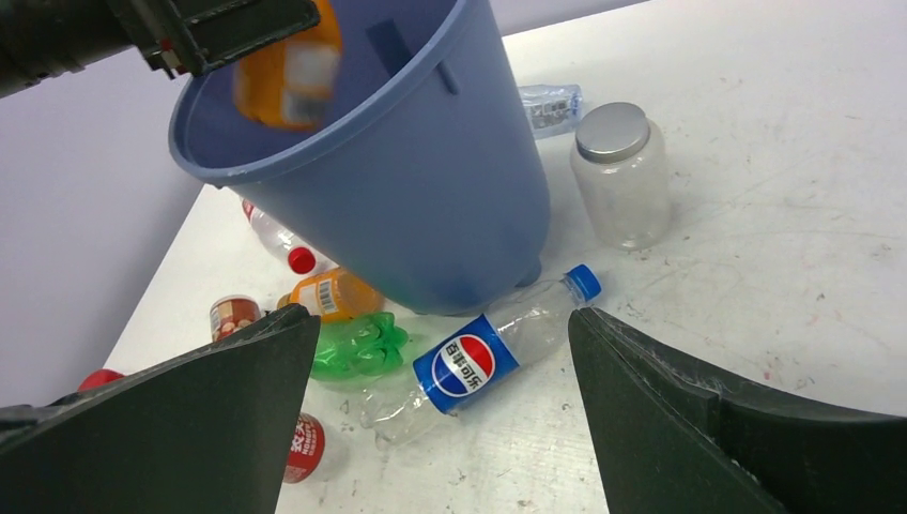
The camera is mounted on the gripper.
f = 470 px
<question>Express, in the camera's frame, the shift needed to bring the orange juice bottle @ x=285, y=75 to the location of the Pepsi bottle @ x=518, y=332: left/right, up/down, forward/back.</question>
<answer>15.7 centimeters right / 17.3 centimeters down / 10.1 centimeters forward</answer>
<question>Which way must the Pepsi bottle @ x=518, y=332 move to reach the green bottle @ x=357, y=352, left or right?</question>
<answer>Left</answer>
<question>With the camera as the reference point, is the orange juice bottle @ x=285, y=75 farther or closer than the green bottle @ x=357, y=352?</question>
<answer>Closer</answer>
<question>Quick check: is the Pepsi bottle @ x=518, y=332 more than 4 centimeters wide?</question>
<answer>Yes</answer>
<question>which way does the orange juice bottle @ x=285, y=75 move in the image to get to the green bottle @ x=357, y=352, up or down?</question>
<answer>Down</answer>
